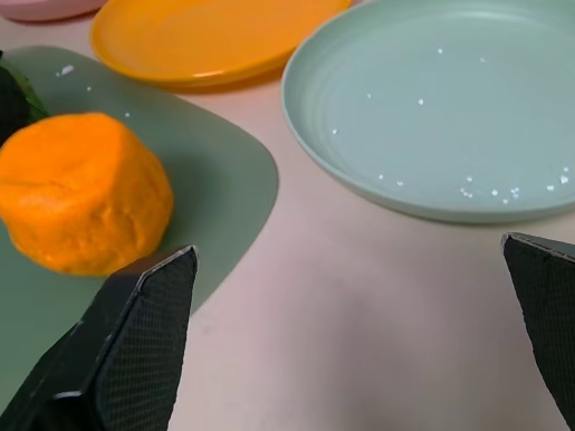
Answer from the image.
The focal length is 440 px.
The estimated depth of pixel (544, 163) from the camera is 7.9 in.
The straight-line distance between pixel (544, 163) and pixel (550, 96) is 2.1 in.
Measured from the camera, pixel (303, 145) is 8.4 in away.
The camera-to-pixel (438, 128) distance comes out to 8.9 in.
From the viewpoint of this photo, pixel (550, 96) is 9.0 in away.
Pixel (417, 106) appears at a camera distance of 9.5 in.
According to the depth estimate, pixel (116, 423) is 2.4 in from the camera.
